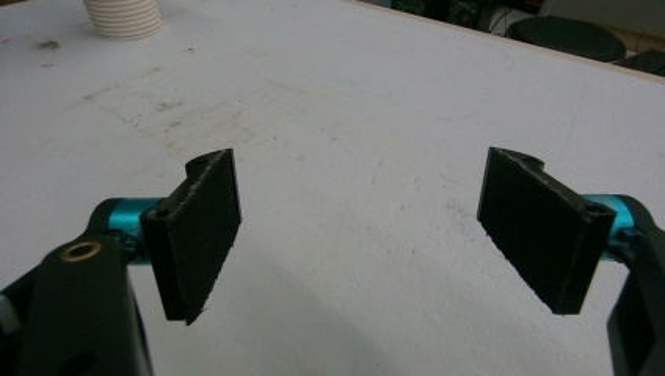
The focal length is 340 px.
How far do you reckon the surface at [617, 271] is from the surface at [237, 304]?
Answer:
7.9 inches.
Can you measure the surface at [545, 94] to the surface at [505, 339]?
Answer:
9.9 inches.
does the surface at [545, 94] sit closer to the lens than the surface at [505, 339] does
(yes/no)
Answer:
No.
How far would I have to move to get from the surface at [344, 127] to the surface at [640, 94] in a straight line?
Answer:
11.3 inches.
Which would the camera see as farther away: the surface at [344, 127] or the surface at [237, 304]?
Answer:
The surface at [344, 127].
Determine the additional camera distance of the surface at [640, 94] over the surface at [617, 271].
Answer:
5.4 inches.
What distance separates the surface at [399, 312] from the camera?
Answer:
6.5 inches.
